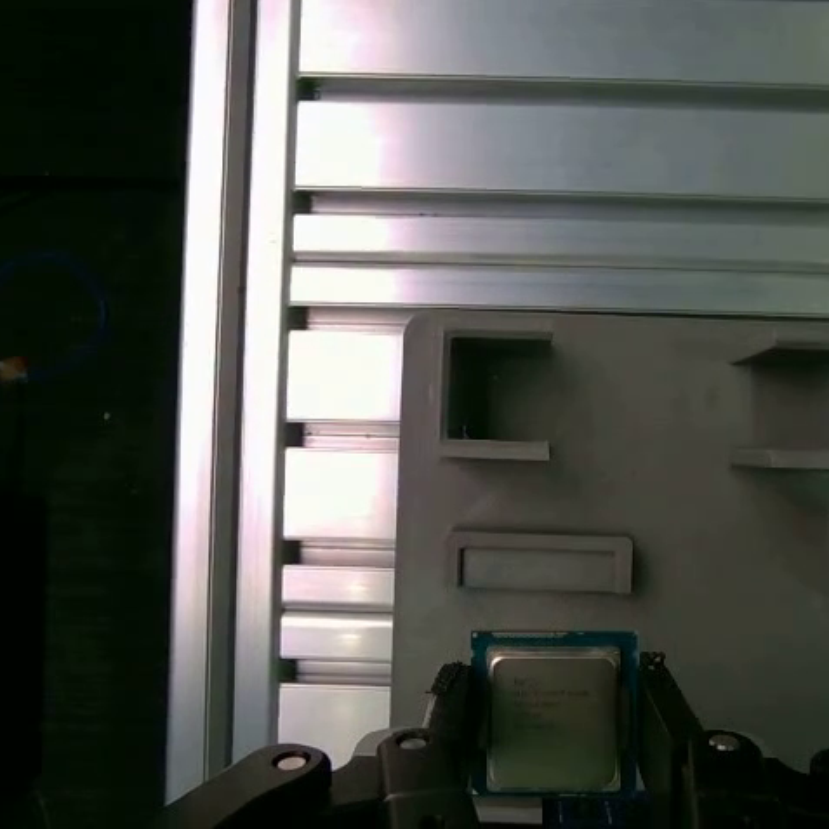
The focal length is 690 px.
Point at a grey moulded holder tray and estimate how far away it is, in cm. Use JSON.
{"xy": [817, 384], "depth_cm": 21.7}
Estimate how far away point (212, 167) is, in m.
0.235
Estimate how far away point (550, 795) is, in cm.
15.0
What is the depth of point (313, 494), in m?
0.233
